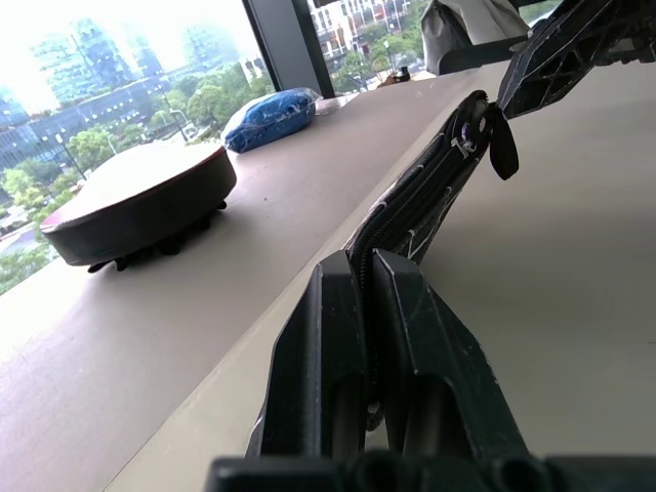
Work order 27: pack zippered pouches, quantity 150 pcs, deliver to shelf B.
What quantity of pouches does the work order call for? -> 150 pcs
Tell me the distance from the camera to the spot at pixel (90, 463). Give it in millimetres. Answer in a sentence. -> The estimated depth of the spot at pixel (90, 463) from the camera is 201 millimeters.
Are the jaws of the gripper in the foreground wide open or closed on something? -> Closed on something
Which sits closer to the camera, the spot at pixel (36, 411) or the spot at pixel (611, 25), in this frame? Answer in a sentence. -> Between the spot at pixel (36, 411) and the spot at pixel (611, 25), the one that comes first in depth is the spot at pixel (611, 25).
Along the viewing direction, how far away is the grid pouch seen at (425, 200) in millimetres? Answer in a sentence. -> Relative to the camera, the grid pouch seen at (425, 200) sits at a depth of 138 millimeters.
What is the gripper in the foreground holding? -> A dark zippered pouch
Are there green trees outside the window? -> Yes, there are.
